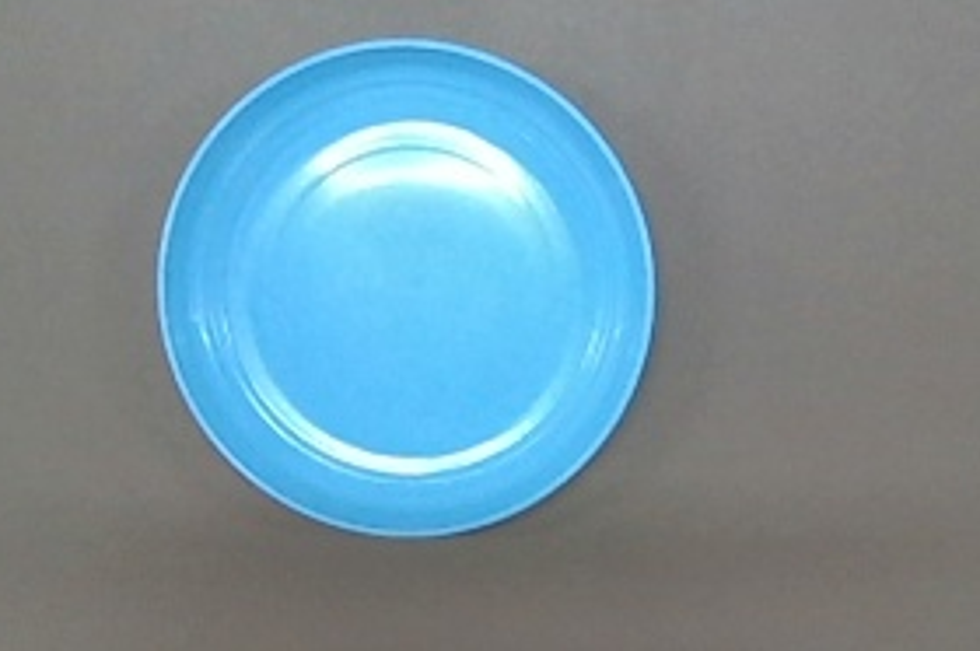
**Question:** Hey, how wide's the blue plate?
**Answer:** about 19.6 cm

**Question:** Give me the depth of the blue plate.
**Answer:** about 55.3 cm

